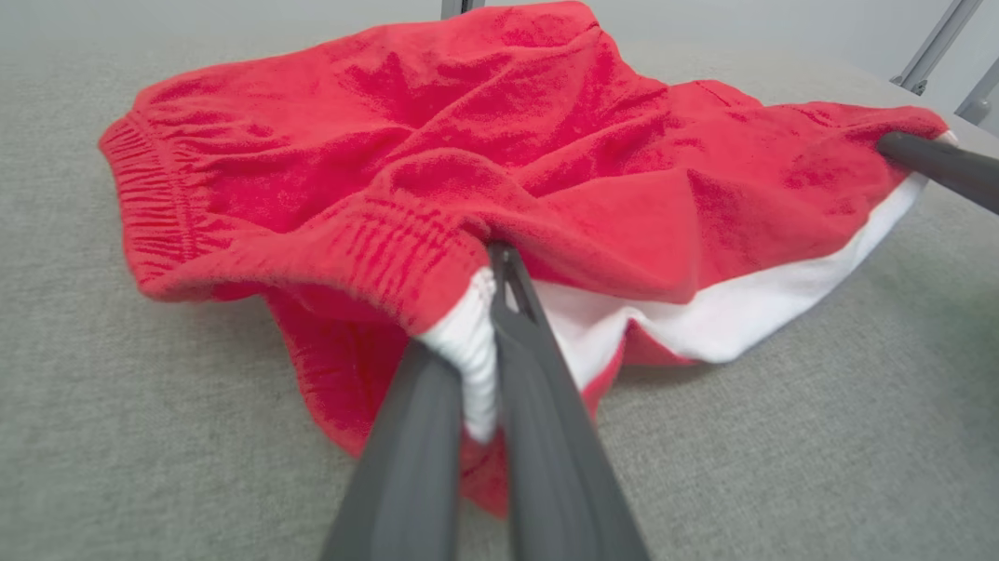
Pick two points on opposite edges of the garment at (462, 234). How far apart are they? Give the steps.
Physical size ≈ 26.0 cm
Endpoints: (111, 126), (773, 330)
Size in pixels = √((773 - 111)² + (330 - 126)²) = 693 px
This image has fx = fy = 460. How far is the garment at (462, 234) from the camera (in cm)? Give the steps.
Distance = focal length × physical size / size in pixels = 460 × 26.0 / 693 = 17.3 cm
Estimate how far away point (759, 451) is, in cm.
14.5
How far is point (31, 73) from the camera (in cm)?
23.9
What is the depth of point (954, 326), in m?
0.20
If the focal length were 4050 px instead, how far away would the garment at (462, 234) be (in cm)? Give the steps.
Distance = focal length × physical size / size in pixels = 4050 × 26.0 / 693 = 151.9 cm
